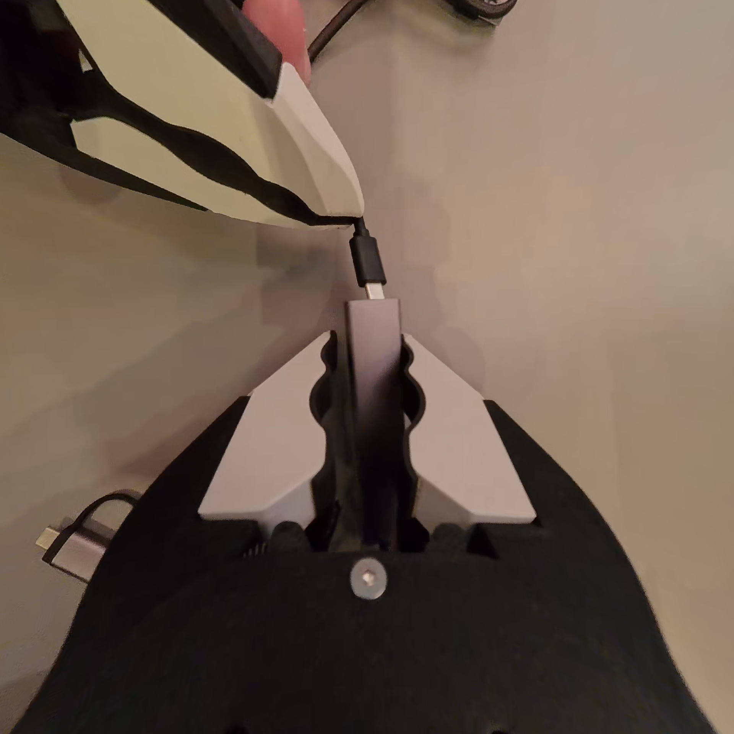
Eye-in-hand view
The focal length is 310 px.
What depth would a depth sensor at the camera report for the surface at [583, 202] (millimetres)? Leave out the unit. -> 165
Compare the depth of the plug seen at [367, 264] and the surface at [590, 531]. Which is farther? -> plug seen at [367, 264]
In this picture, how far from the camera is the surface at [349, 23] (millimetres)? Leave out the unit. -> 160
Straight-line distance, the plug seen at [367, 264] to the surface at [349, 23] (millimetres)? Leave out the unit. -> 142
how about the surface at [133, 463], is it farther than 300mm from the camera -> nope
